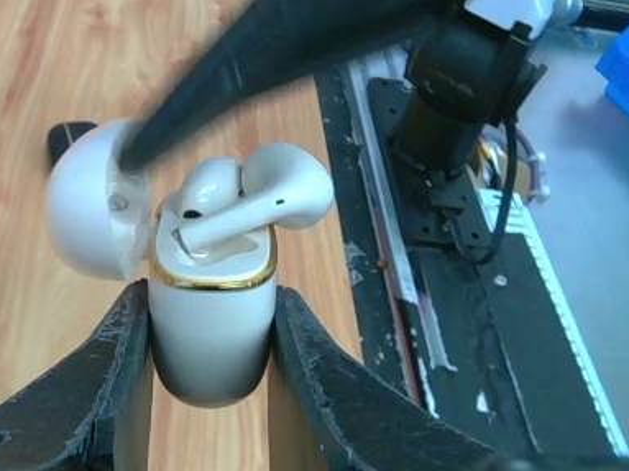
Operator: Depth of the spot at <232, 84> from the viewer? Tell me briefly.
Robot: 11 centimetres or so.
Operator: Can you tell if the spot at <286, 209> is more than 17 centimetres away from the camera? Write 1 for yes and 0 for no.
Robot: 0
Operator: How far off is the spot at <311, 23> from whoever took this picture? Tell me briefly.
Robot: Approximately 11 centimetres.
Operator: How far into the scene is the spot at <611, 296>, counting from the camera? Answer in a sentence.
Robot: It's 57 centimetres away.
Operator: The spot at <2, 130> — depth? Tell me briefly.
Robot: 50 centimetres from the camera.
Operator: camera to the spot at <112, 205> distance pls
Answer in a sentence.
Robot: That's 11 centimetres.
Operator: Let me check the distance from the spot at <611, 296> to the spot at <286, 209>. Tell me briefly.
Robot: Just about 50 centimetres.
